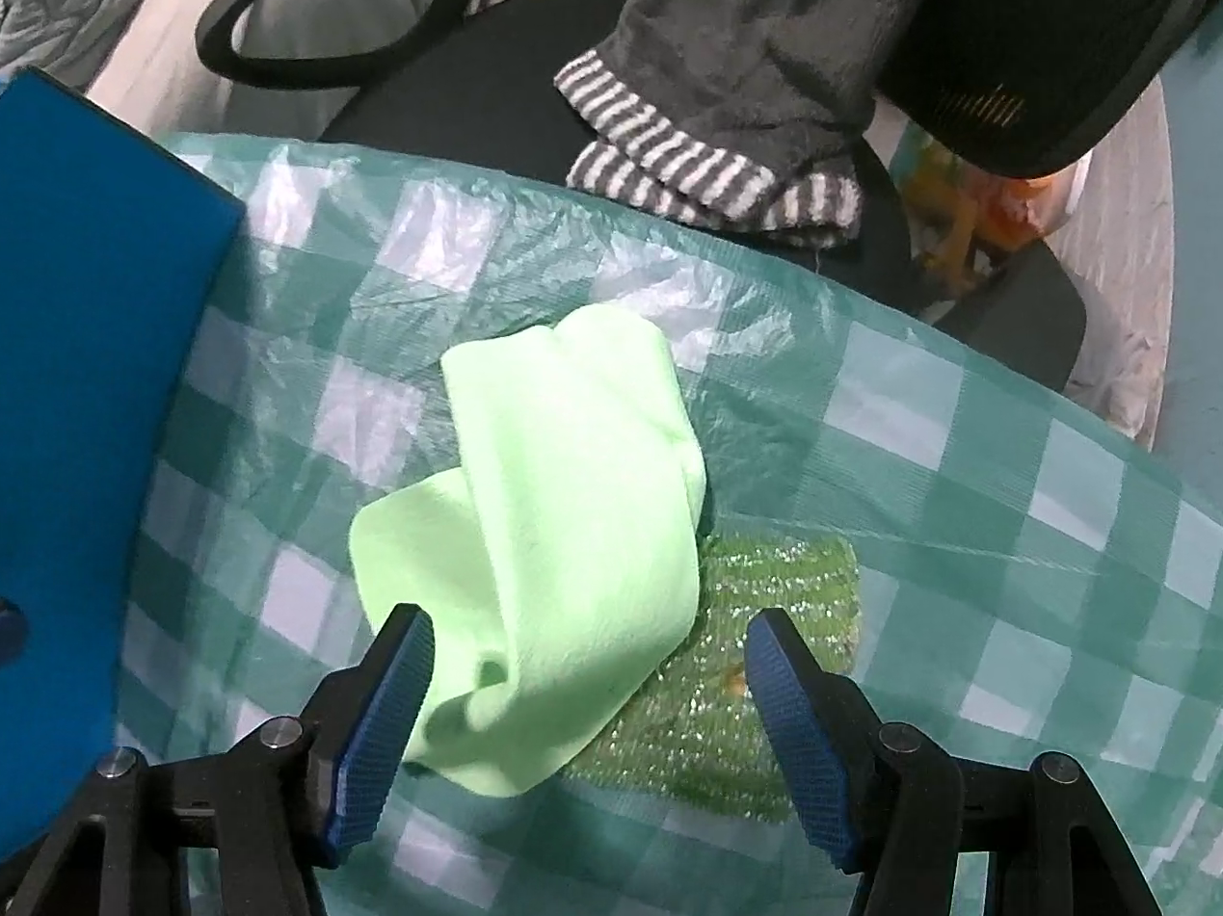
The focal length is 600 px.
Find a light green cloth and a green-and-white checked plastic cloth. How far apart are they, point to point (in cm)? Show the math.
Light green cloth: at (551, 560), depth ~ 11.5 cm
Green-and-white checked plastic cloth: at (1050, 594), depth ~ 13.2 cm
Gap in the image plane ~ 14.4 cm
Depth gap = 13.2 - 11.5 = 1.7 cm
Total distance = sqrt(gap in the image plane**2 + depth gap**2) = sqrt(14.4**2 + 1.7**2) = 14.5 cm
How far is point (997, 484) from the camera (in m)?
0.137
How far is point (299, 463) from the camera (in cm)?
16.9
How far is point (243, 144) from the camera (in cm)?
18.5
